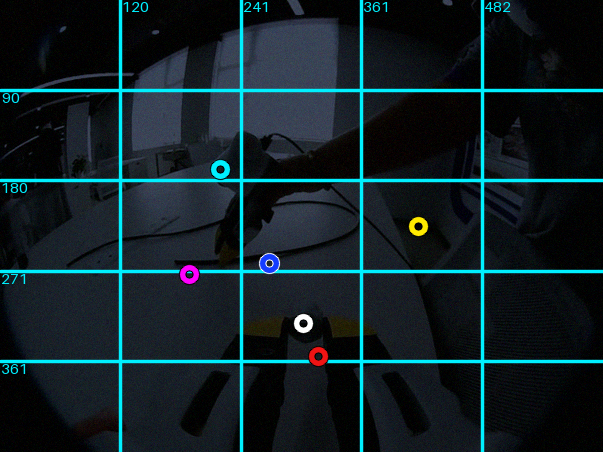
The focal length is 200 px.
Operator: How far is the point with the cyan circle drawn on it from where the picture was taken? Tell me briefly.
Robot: Looks like 0.216 metres.
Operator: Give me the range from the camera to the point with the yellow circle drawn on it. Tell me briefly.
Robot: 2.400 metres.
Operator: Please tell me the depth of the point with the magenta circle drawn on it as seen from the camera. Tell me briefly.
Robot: The depth is 0.284 metres.
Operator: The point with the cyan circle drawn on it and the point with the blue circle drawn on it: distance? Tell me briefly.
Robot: Somewhere around 0.181 metres.
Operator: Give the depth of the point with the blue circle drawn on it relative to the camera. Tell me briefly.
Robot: Looks like 0.335 metres.
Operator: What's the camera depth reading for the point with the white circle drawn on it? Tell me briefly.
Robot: I'd estimate 0.114 metres.
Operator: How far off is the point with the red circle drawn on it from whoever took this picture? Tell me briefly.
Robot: Roughly 0.187 metres.
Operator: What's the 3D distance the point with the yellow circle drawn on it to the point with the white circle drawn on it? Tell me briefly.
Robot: Just about 2.761 metres.
